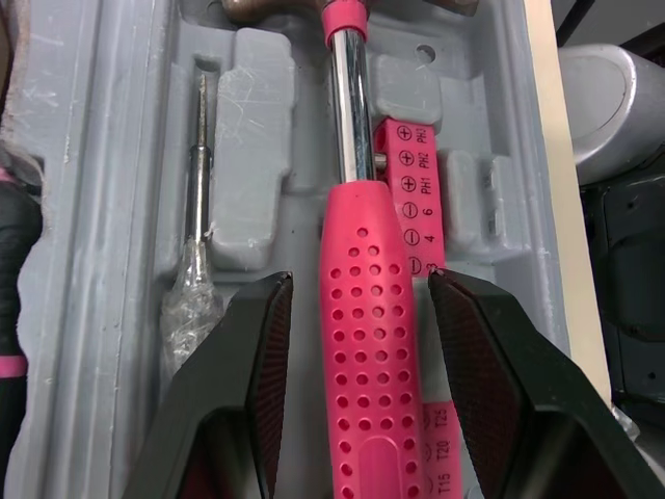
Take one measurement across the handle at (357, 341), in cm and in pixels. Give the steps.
Real span ≈ 2.0 cm
Edge pixels: (323, 344), (414, 337)
Apparent span = √((414 − 323)² + (344 − 337)²) = 91 px
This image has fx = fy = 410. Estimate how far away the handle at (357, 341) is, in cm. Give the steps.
Distance = focal length × real span ÷ apparent span = 410 × 2.0 ÷ 91 = 9.0 cm
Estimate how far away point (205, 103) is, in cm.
10.4
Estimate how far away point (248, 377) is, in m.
0.06
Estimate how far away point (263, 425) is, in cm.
6.2
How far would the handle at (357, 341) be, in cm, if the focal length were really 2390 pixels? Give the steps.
Distance = focal length × real span ÷ apparent span = 2390 × 2.0 ÷ 91 = 52.5 cm
